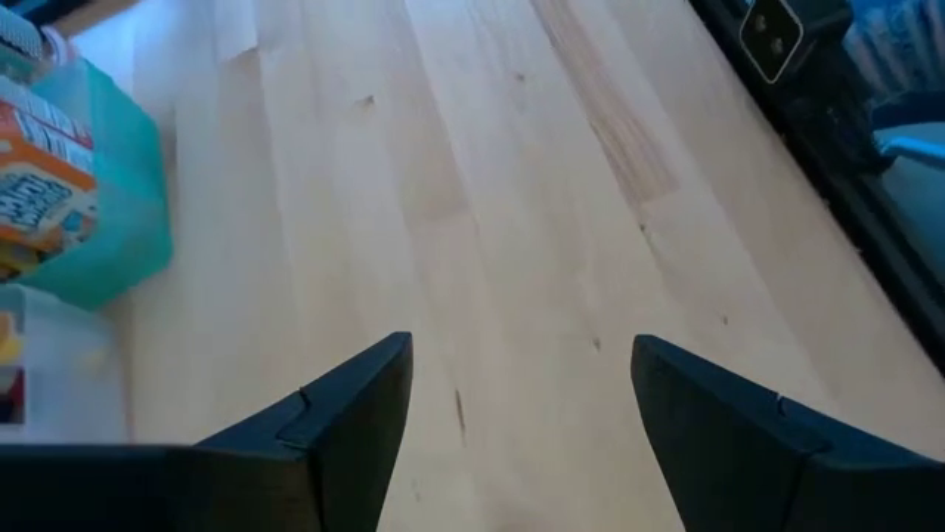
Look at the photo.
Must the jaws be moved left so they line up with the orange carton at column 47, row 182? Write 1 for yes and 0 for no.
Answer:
1
